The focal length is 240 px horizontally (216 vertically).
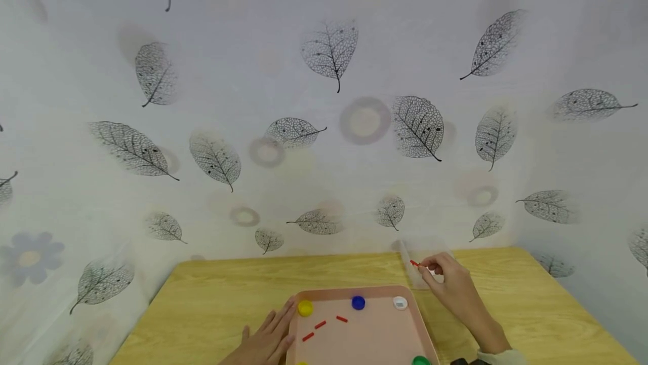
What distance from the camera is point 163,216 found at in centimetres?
60.9

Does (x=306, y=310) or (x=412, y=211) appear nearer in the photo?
(x=306, y=310)

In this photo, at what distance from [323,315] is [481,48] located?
652 millimetres

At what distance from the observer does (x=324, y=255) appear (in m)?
0.703

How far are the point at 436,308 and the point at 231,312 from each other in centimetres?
46.9

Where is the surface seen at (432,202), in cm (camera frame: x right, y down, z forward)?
(26.6, 5.6, 58.9)

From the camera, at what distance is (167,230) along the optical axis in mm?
633

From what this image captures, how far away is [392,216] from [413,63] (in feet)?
1.257

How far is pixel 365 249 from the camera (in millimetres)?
679

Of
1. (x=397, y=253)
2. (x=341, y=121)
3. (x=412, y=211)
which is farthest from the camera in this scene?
(x=397, y=253)

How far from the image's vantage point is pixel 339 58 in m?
0.400

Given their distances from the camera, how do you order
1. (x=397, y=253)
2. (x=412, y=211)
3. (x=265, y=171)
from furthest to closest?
(x=397, y=253), (x=412, y=211), (x=265, y=171)

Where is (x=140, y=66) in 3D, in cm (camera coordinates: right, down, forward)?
(-30.9, -21.4, 40.1)

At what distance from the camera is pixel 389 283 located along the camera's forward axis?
0.594 m

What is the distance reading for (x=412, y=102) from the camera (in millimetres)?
448

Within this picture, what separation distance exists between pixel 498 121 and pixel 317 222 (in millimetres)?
463

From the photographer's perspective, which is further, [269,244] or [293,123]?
[269,244]

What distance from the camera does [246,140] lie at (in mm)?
475

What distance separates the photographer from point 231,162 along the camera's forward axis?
0.505m

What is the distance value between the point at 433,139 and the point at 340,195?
23.8cm

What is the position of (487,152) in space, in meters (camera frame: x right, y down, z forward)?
(0.349, -0.072, 0.512)

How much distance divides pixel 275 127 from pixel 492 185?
0.513 m

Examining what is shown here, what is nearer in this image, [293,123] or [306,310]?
[293,123]
